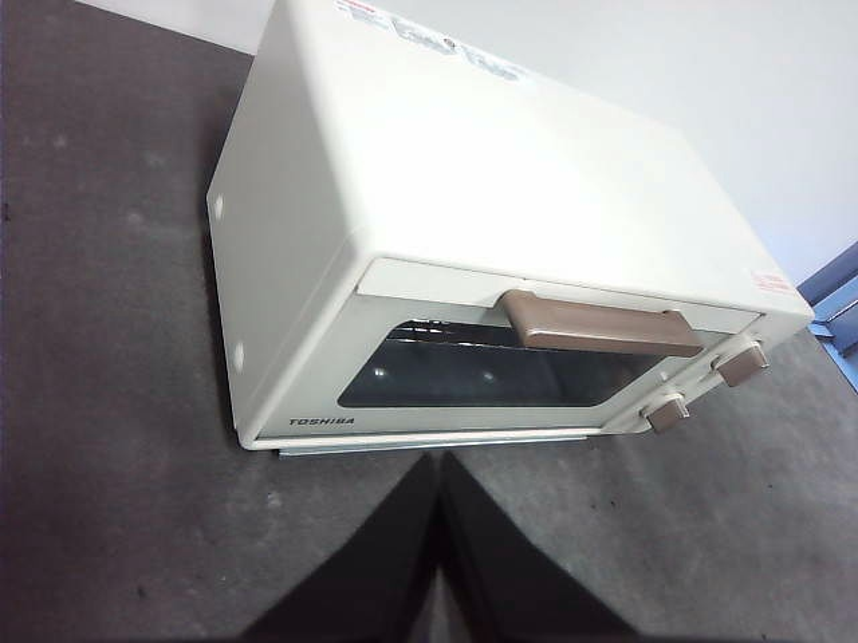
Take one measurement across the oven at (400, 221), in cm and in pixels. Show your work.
Real span ~ 38.7 cm
Opposite edges: (211, 231), (730, 204)
Apparent span = sqrt((730 - 211)**2 + (231 - 204)**2) = 520 px
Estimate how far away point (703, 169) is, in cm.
50.2
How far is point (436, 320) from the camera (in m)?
0.321
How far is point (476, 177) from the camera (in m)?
0.305
